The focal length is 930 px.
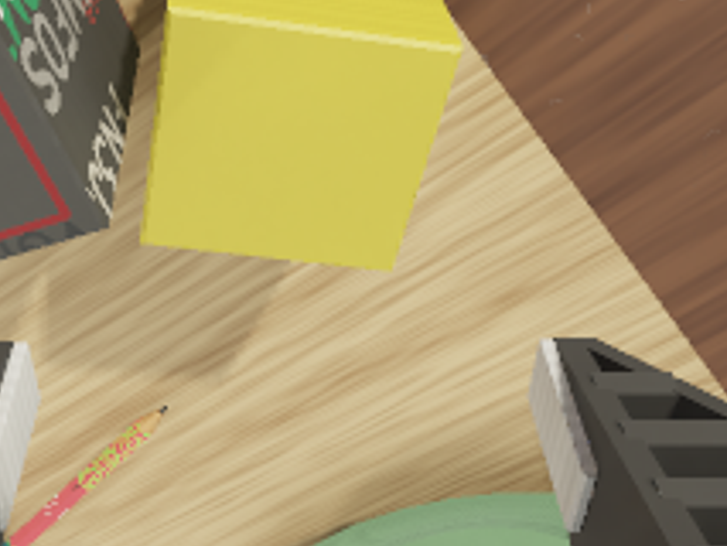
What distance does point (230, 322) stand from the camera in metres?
0.273

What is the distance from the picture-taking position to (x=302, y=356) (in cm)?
28.5

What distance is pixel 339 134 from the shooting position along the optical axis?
0.568 ft

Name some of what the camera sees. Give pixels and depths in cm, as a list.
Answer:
- pencil (80,486): 30.4 cm
- cube (295,93): 16.6 cm

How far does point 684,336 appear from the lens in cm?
29.7
